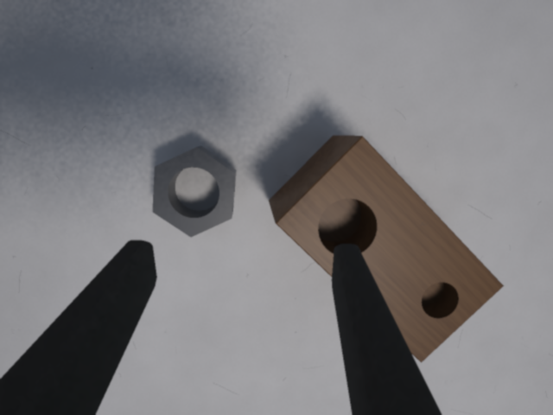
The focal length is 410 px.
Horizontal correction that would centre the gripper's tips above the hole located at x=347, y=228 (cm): 4.2 cm
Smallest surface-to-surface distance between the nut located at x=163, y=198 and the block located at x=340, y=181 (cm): 1.8 cm
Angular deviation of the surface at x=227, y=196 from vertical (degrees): 90 deg
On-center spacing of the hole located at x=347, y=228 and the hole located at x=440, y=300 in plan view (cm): 5.2 cm
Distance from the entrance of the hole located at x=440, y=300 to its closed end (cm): 1.4 cm
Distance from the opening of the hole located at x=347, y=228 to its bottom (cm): 2.5 cm
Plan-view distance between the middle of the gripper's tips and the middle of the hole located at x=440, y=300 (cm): 9.2 cm
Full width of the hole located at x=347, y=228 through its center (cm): 2.5 cm
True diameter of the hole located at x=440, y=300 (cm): 1.6 cm
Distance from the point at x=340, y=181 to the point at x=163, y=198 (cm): 8.7 cm
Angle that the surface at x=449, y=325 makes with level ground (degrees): 0 deg
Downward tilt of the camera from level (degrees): 79 deg
